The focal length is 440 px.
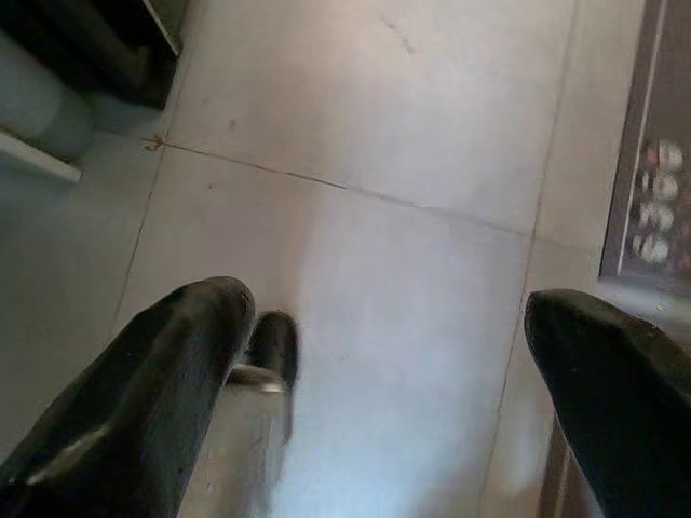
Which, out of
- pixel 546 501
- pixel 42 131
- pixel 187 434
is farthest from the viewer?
pixel 546 501

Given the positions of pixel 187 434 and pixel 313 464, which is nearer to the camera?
pixel 187 434

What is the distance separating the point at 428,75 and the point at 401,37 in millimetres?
75

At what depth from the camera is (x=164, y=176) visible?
65.1cm

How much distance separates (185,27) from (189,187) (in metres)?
0.238

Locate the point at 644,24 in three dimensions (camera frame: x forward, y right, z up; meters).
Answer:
(0.732, 0.500, 0.388)

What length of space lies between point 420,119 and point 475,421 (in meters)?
0.470

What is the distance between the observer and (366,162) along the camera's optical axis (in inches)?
26.37

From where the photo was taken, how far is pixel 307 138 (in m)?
0.666

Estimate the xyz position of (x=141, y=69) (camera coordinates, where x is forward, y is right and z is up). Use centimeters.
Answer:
(57.6, -27.0, 24.6)

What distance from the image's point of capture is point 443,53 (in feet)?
2.292

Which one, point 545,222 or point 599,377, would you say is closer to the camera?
point 599,377

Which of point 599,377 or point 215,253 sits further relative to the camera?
point 215,253

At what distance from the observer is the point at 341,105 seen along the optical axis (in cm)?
67.5

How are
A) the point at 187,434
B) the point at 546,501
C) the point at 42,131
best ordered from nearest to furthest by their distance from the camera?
the point at 187,434 → the point at 42,131 → the point at 546,501

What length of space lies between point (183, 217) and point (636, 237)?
71.1 centimetres

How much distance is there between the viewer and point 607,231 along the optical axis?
699mm

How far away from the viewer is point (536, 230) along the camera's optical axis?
692 mm

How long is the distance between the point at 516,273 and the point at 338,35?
467 mm

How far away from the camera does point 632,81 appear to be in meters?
0.723

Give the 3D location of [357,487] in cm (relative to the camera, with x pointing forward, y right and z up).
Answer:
(64.1, 1.8, -34.0)

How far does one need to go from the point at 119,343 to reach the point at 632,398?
80 millimetres

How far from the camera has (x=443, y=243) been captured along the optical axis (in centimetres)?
66.7
